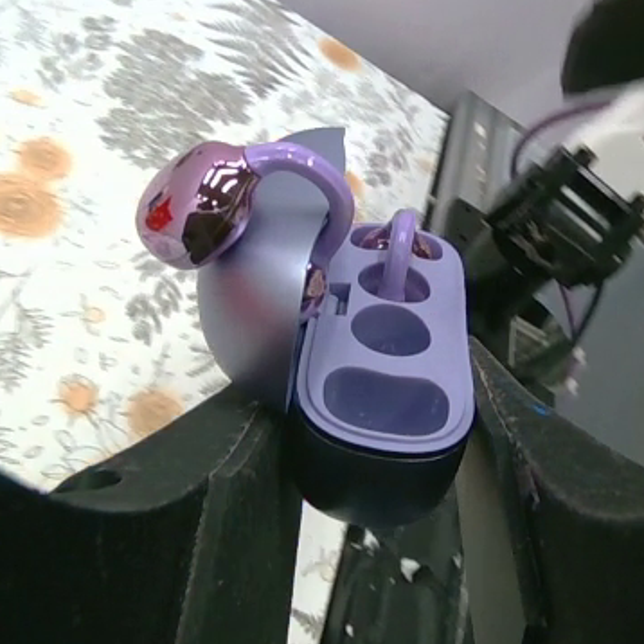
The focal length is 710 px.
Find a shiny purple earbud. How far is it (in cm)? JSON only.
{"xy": [195, 207], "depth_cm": 8.9}
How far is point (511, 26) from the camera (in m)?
0.70
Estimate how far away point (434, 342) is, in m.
0.11
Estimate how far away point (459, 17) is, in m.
0.70
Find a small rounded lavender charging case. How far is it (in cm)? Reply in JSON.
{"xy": [384, 382], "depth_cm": 10.6}
